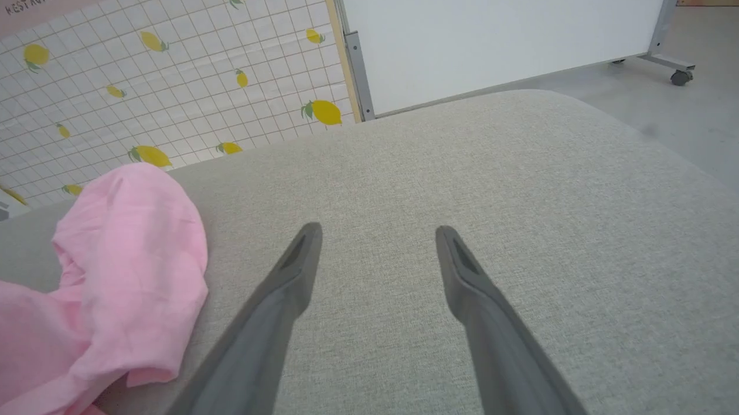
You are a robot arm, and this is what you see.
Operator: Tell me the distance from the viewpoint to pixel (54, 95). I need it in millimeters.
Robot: 765 millimeters
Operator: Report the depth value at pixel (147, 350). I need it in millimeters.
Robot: 166 millimeters
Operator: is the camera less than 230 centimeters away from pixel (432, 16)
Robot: yes
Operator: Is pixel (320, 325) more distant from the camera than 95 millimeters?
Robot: yes
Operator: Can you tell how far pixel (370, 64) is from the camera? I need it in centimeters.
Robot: 100 centimeters
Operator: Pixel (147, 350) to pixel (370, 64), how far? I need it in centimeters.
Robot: 103 centimeters
